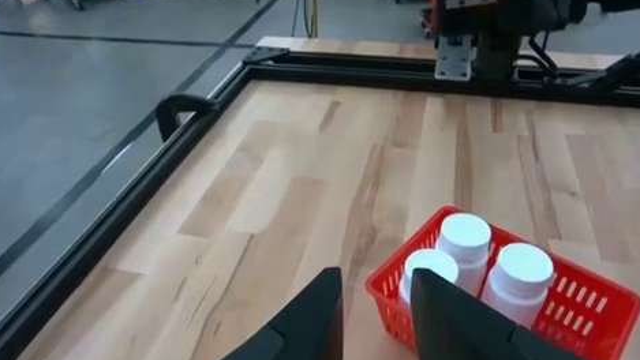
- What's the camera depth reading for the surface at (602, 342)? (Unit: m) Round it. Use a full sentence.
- Seen from the camera, the surface at (602, 342) lies at a depth of 0.3 metres.
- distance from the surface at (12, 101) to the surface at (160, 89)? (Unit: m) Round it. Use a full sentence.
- Going straight from the surface at (12, 101) to the surface at (160, 89) covers 0.9 metres.
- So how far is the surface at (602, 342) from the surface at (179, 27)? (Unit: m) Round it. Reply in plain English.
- Straight-line distance, the surface at (602, 342) to the surface at (179, 27): 3.7 metres.
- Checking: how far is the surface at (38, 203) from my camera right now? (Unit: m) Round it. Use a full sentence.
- The range from the camera to the surface at (38, 203) is 1.9 metres.
